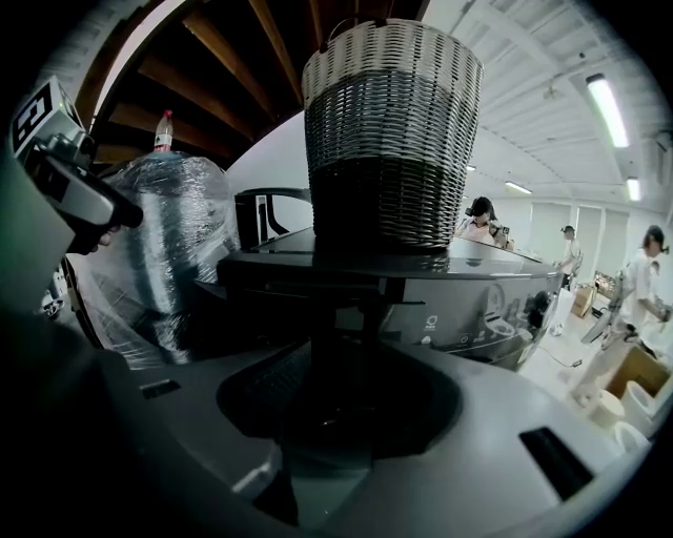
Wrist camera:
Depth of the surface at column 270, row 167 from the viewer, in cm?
131.2 cm
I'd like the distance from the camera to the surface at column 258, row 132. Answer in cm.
118.7 cm
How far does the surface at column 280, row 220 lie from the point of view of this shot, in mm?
992 mm
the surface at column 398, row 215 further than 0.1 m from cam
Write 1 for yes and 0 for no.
1
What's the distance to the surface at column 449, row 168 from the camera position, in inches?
8.2 in
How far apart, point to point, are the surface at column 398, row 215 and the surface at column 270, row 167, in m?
1.571 m
